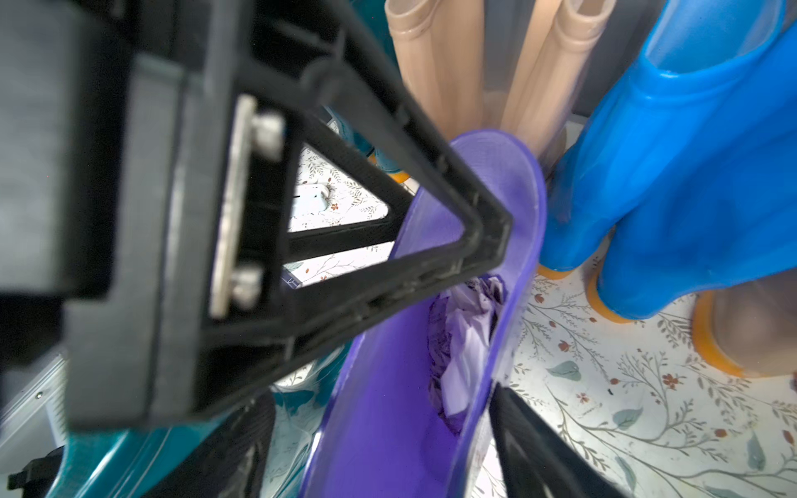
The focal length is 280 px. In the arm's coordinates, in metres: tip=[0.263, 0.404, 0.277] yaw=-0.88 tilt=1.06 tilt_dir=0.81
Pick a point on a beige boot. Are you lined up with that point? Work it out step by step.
Beige boot: at (436, 28)
Spot straight below the gripper: (387, 403)
Error right in the picture ≈ 0.039 m
Error up in the picture ≈ 0.256 m
Picture right, in the arm's axes = (cos(yaw), sin(yaw)) = (cos(-0.88), sin(-0.88)) = (0.637, -0.771)
Picture up, in the arm's axes = (-sin(yaw), cos(yaw)) = (0.771, 0.637)
Move = error right * picture right + error up * picture up = 0.039 * (0.637, -0.771) + 0.256 * (0.771, 0.637) = (0.222, 0.133) m
Target = tip + move = (0.263, 0.404) + (0.222, 0.133) = (0.485, 0.537) m
Distance to move = sqrt(0.222^2 + 0.133^2) = 0.259 m
Lined up (within 0.02 m)? 0.259 >= 0.02, so no
